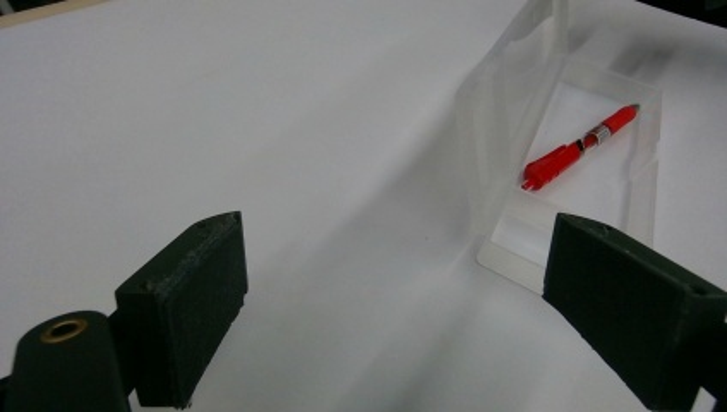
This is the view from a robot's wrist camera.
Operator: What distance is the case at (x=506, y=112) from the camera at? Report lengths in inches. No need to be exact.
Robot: 7
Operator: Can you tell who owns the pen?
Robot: No, I can't tell who owns it from this photo.
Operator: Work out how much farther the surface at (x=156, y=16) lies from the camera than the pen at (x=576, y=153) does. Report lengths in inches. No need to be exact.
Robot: 4
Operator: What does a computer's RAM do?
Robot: Temporarily holds data in use
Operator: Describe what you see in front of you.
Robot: I'm looking down at a white surface with an open, translucent plastic box on the right side. A red pen is lying inside the box. My two dark gripper fingers are visible on the left and right in the foreground.
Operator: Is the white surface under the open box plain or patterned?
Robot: Plain
